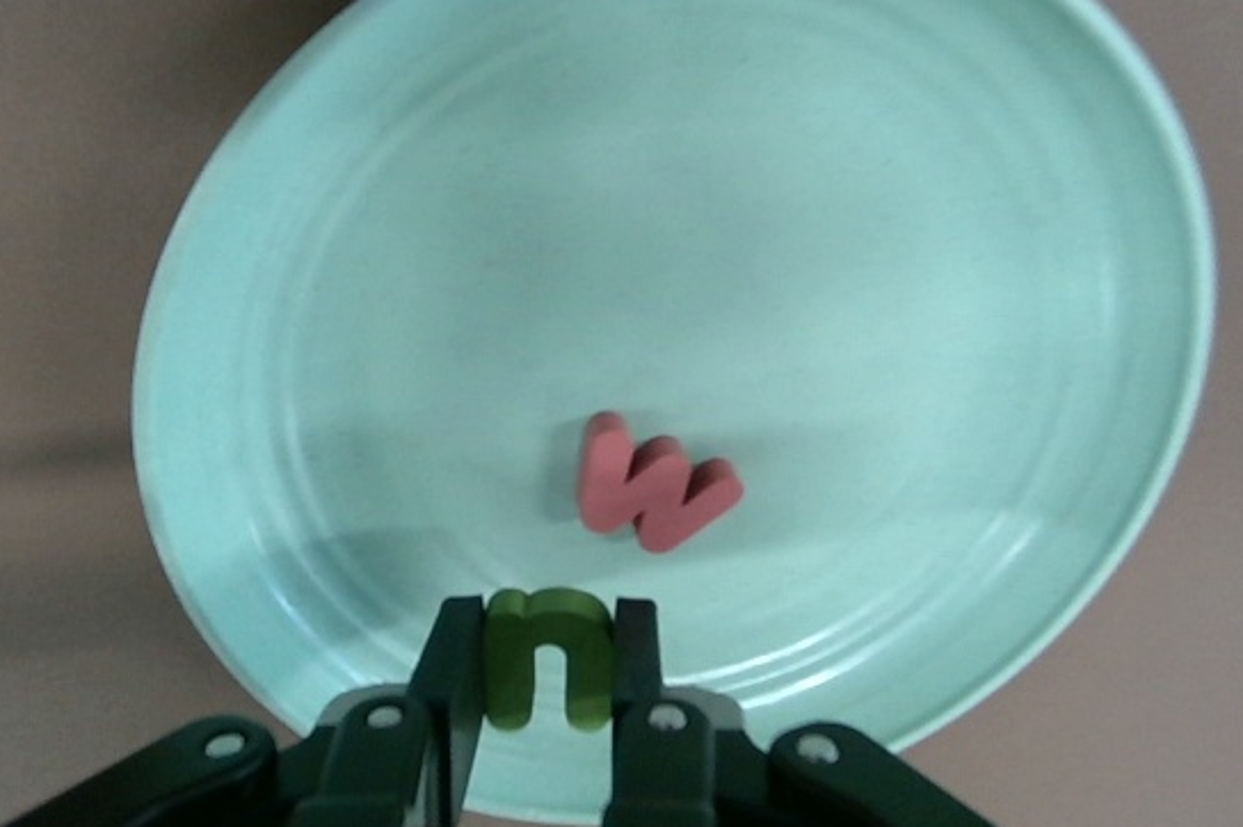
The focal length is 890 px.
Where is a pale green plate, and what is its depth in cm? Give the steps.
Position in the image: (332, 188)
Edge pixels: (152, 287), (1212, 323)
Size in the image = √((1212 - 152)² + (323 - 287)²) = 1061 px
Physical size ≈ 18.8 cm
Distance = focal length × physical size / size in the image = 890 × 18.8 / 1061 = 15.8 cm
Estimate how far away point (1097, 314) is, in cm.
17.8
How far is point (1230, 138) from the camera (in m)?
0.18
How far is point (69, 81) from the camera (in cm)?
14.4
